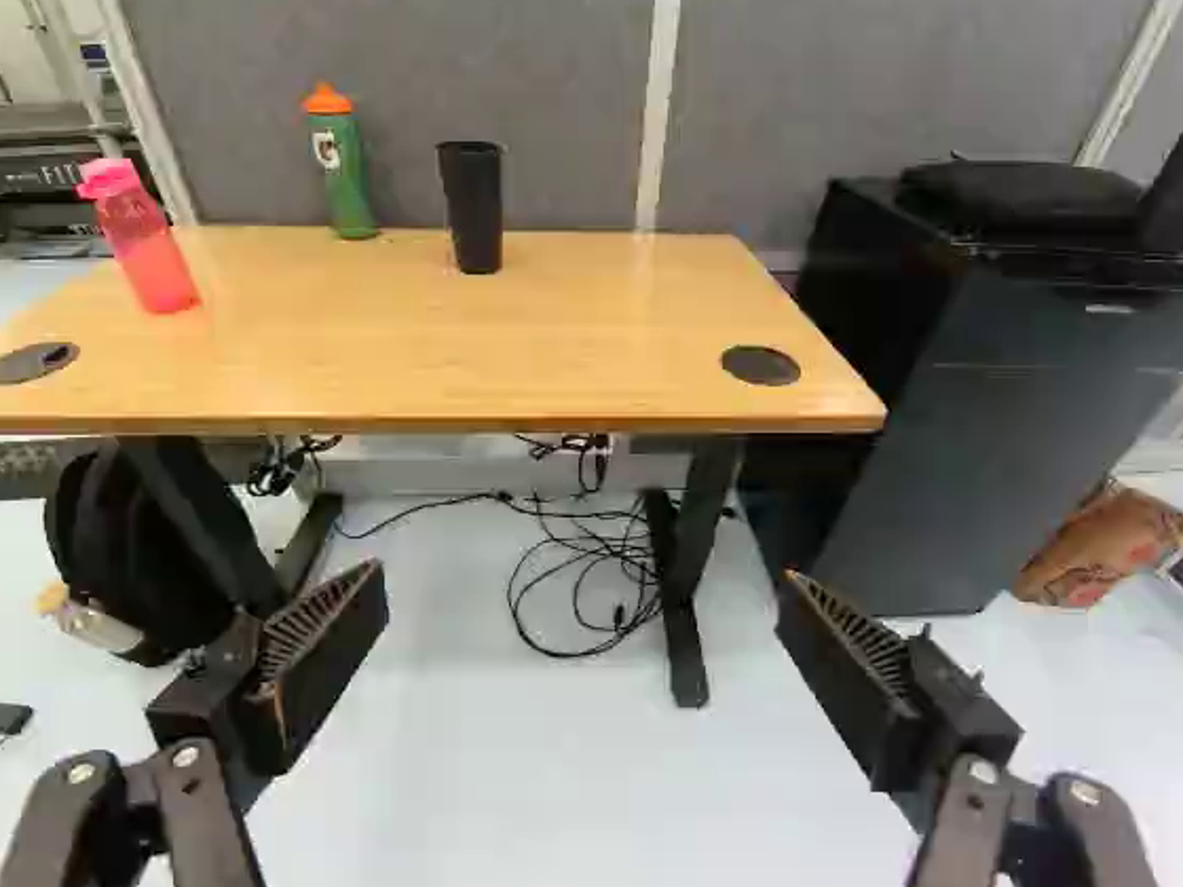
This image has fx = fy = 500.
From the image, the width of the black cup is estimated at eight centimetres.
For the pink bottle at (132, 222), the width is seven centimetres.
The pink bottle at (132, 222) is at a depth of fifty-seven centimetres.
